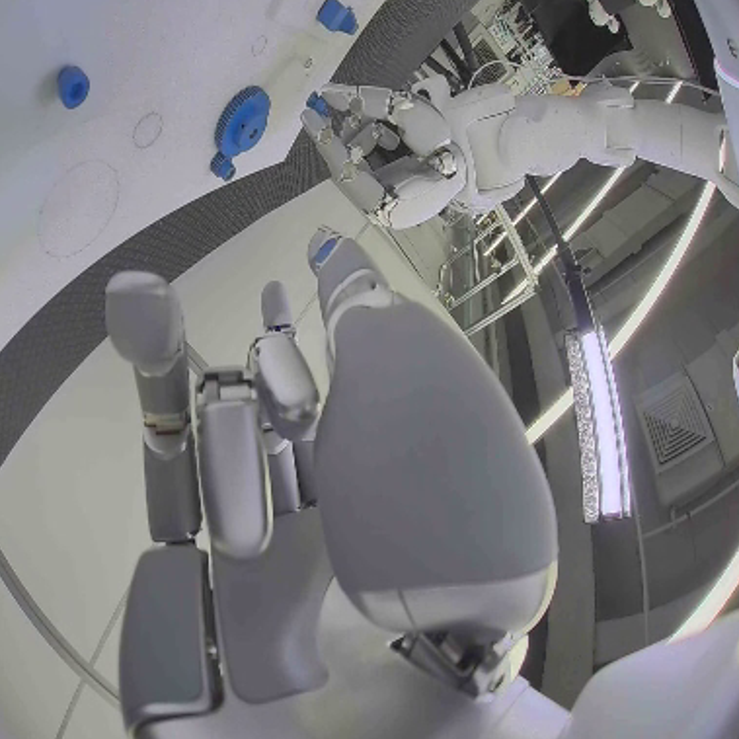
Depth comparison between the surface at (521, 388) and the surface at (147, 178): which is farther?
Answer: surface at (521, 388)
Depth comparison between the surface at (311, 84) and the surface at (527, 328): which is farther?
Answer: surface at (527, 328)
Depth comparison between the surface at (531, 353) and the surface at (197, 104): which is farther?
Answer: surface at (531, 353)
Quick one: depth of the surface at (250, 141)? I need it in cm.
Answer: 19.4
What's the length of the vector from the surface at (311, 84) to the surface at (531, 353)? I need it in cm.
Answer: 256.9
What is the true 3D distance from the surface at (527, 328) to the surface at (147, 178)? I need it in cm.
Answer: 282.9
